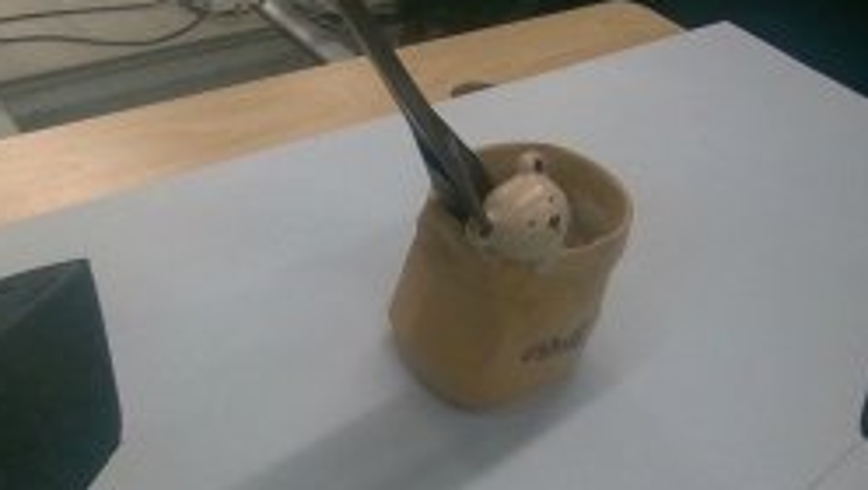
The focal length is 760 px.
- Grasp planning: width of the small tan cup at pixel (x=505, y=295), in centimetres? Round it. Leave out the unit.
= 8
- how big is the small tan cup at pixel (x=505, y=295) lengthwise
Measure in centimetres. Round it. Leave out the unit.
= 11
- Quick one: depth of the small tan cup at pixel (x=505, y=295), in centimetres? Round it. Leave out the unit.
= 26
